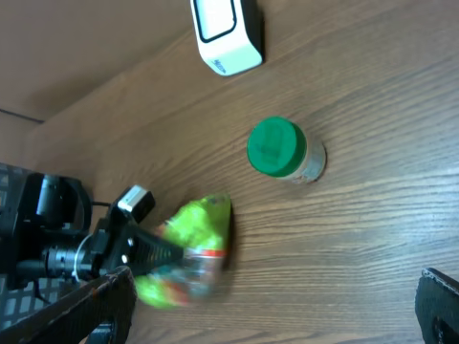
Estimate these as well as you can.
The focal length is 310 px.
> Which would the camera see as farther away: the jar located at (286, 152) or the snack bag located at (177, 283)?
snack bag
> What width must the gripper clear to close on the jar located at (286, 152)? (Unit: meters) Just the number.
0.060
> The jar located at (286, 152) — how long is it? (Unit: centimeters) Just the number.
9.9
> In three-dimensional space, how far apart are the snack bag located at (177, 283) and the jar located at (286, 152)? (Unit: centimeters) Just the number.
22.2
